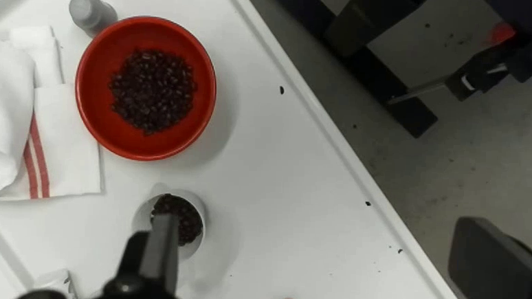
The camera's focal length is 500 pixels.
(1) Which is smaller in real life, the red bowl @ column 94, row 88 or the grey bottle?
Solution: grey bottle
(2) Up or down: where is the grey bottle in the image relative to the red bowl @ column 94, row 88?
Solution: up
(3) relative to the white tray @ column 300, row 155, is the red bowl @ column 94, row 88 left or right in the picture?
Solution: left
(4) Relative to the white tray @ column 300, row 155, where is the grey bottle @ column 93, row 12 along the camera's left/right, up/down and forward/back axes? Report lengths in inches.
Solution: left: 9.7; up: 6.5; back: 1.3
